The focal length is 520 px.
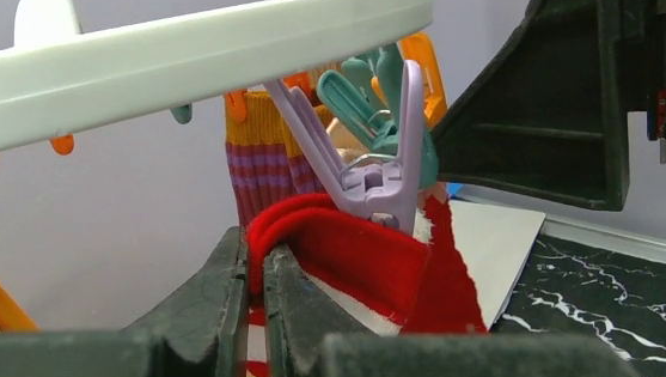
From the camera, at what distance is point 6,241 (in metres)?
0.517

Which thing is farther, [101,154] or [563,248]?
[563,248]

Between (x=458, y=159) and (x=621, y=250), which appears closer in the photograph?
(x=458, y=159)

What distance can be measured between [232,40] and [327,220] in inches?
2.14

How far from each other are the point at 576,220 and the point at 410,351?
758mm

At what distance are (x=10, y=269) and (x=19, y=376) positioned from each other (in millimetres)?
601

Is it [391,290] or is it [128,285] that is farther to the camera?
[128,285]

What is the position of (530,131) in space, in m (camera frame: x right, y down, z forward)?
(0.066, -0.020, 0.185)

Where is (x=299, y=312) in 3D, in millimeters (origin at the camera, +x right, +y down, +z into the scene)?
(-6, 21, 86)

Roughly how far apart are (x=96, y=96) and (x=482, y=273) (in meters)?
0.632

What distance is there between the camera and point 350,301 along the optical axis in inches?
5.59

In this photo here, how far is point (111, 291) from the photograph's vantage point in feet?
2.033

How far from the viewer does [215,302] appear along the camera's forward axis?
89 mm

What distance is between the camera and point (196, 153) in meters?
0.682

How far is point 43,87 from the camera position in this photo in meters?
0.088

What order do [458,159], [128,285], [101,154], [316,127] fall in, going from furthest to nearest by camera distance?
1. [128,285]
2. [101,154]
3. [458,159]
4. [316,127]

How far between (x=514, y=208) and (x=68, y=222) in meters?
0.591

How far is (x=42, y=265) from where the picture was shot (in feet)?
1.803

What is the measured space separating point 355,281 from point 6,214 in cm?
51.2

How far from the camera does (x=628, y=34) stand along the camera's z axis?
151mm

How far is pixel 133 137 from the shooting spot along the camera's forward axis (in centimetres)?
61.0

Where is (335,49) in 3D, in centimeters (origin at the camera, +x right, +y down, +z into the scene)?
(0.0, -3.5, 13.1)

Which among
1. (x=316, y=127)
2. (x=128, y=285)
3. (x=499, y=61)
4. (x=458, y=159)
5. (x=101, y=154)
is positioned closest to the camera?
(x=316, y=127)
